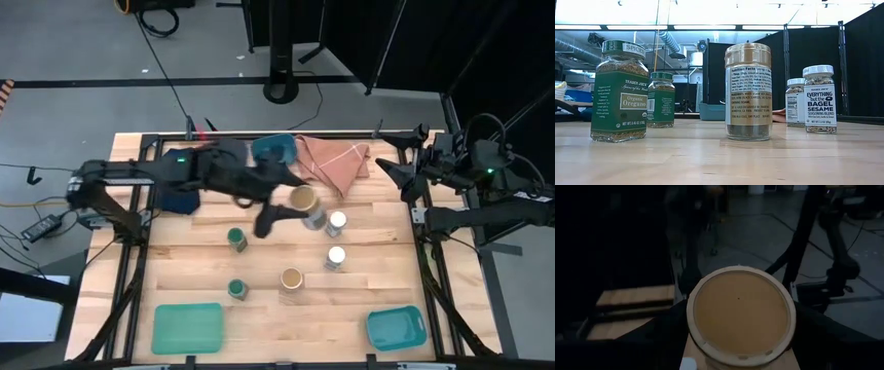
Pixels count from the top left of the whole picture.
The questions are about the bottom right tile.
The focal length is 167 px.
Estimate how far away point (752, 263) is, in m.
2.495
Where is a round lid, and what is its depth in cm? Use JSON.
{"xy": [740, 313], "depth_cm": 9.1}
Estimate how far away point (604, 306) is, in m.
0.658
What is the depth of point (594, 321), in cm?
59.7
